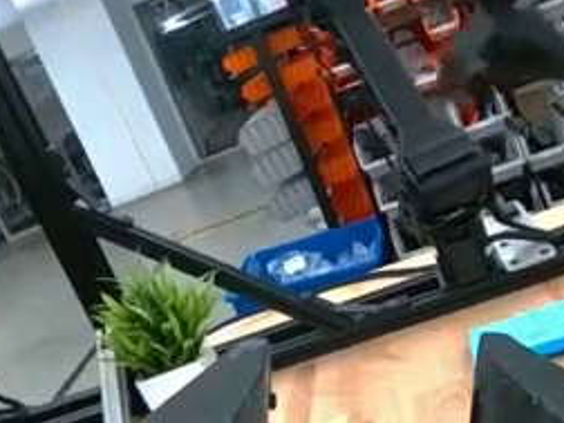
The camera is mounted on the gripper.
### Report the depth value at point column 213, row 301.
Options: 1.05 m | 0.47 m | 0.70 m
0.70 m

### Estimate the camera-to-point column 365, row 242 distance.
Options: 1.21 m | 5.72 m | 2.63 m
2.63 m

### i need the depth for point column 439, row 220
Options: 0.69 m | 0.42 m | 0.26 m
0.69 m

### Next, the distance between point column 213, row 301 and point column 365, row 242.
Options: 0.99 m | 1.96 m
1.96 m

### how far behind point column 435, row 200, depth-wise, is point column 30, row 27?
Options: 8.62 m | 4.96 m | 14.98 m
4.96 m

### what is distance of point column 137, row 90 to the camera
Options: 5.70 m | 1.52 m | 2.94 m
5.70 m

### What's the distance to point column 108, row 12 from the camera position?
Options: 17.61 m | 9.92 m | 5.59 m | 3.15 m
5.59 m

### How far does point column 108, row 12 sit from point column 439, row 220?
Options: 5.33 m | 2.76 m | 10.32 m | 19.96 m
5.33 m

